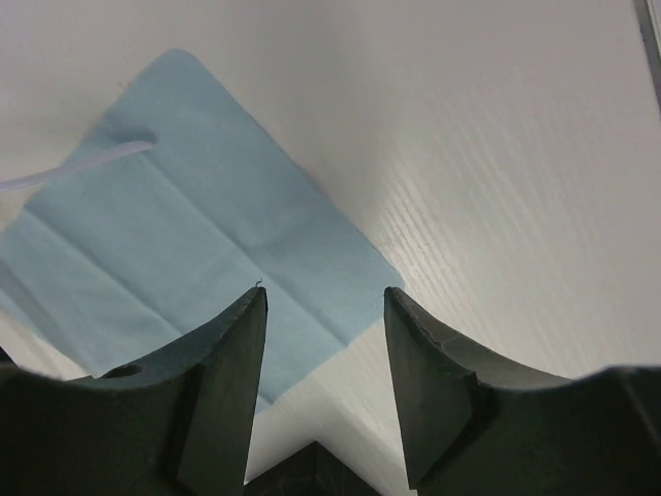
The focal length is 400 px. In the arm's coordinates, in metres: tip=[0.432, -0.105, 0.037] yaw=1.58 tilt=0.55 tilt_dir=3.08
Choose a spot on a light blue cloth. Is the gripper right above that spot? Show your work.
Light blue cloth: pixel (134, 248)
Spot straight below the gripper: (323, 268)
Offset right in the picture ≈ -0.078 m
Offset up in the picture ≈ 0.011 m
Picture right, in the arm's axes = (cos(yaw), sin(yaw)) = (cos(1.58), sin(1.58)) = (-0.009, 1.000)
Picture up, in the arm's axes = (-sin(yaw), cos(yaw)) = (-1.000, -0.009)
Move = offset right · picture right + offset up · picture up = -0.078 · (-0.009, 1.000) + 0.011 · (-1.000, -0.009) = (-0.010, -0.078) m
Goal = tip + move = (0.432, -0.105) + (-0.010, -0.078) = (0.422, -0.183) m
Length of the move = √((-0.010)² + (-0.078)²) = 0.079 m
Lined up (within 0.02 m)? 0.079 ≥ 0.02, so no
